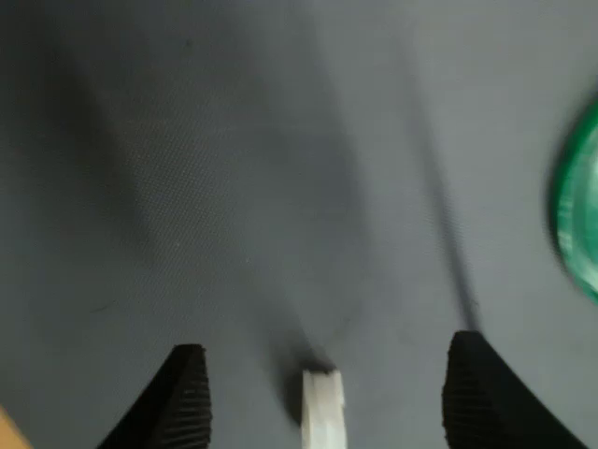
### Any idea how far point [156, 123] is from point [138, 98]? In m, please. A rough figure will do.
0.05 metres.

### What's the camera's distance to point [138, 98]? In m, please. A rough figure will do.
0.13 metres.

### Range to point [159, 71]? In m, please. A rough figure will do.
0.13 metres.

